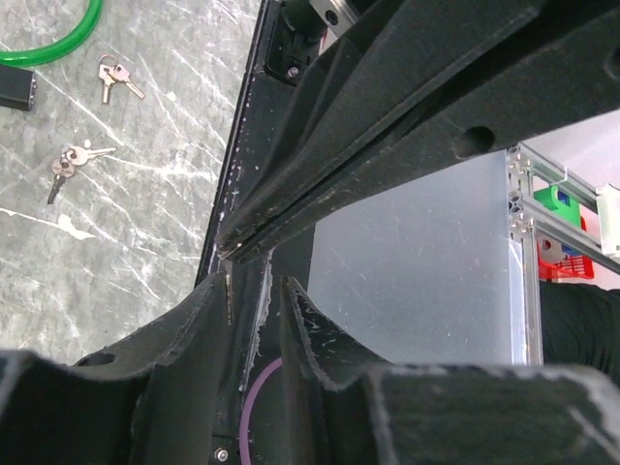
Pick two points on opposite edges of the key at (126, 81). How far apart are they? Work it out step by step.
True size ≈ 3.9 cm
Endpoints: (114, 67), (140, 98)
Size in the image = √((140 - 114)² + (98 - 67)²) = 40 px
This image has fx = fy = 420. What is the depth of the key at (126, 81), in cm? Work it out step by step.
Distance = focal length · true size / size in the image = 420 · 3.9 / 40 = 41.0 cm
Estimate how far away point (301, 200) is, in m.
0.123
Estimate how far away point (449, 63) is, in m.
0.095
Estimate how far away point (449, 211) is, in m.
0.632
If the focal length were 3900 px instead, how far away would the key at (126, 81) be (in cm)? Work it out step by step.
Distance = focal length · true size / size in the image = 3900 · 3.9 / 40 = 380.2 cm
